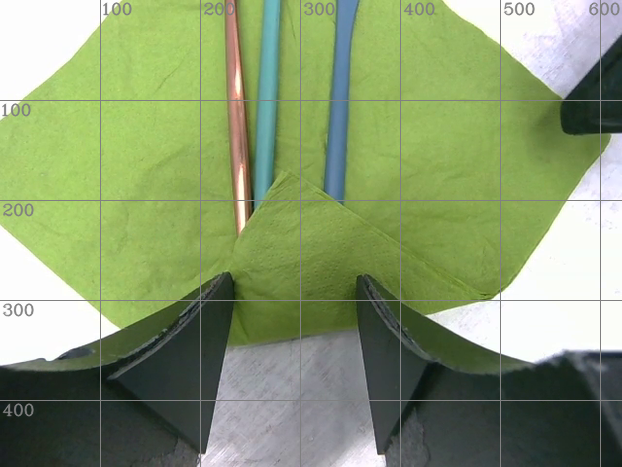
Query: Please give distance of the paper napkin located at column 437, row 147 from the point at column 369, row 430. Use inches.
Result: 4.8 inches
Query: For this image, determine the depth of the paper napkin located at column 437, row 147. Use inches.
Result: 6.6 inches
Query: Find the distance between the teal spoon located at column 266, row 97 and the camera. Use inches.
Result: 6.2 inches
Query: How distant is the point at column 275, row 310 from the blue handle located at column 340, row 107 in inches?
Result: 3.5 inches
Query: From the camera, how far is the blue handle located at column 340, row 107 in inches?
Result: 6.4 inches
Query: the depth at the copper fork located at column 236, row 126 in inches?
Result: 6.1 inches
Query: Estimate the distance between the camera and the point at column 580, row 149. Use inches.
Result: 6.8 inches
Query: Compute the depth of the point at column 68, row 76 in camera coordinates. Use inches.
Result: 6.3 inches
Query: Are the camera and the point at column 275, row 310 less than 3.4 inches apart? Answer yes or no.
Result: no
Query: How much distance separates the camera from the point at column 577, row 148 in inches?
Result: 6.8 inches
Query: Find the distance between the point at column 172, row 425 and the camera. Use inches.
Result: 3.4 inches
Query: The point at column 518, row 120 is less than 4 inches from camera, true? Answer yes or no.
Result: no
